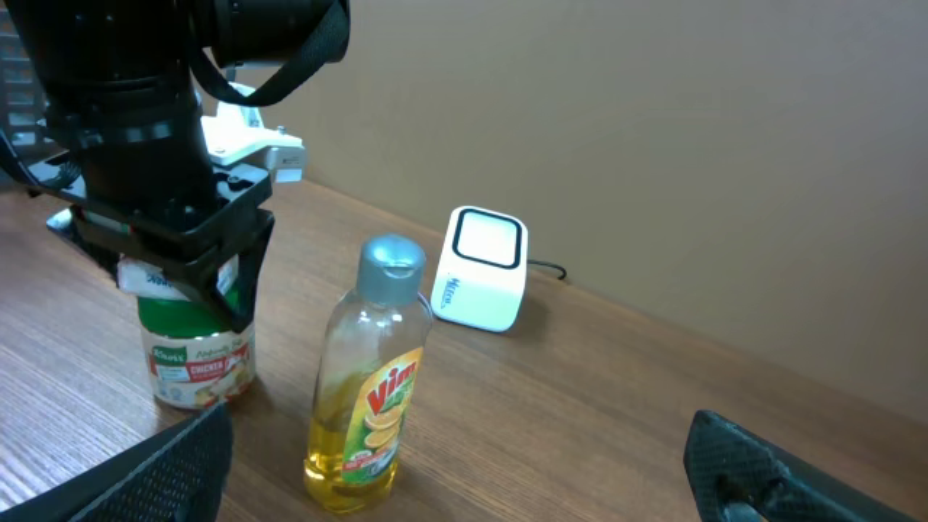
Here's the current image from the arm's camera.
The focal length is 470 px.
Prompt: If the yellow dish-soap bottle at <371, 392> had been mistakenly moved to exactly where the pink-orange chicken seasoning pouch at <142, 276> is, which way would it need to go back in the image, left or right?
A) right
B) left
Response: A

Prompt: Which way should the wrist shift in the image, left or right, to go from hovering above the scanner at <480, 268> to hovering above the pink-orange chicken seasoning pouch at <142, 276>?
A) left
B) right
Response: A

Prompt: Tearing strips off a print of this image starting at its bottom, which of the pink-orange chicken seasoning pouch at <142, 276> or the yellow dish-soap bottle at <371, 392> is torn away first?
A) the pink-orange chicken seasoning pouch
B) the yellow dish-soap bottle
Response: B

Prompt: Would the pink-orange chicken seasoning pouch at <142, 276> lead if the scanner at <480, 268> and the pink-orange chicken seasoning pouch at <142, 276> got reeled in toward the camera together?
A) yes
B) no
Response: A

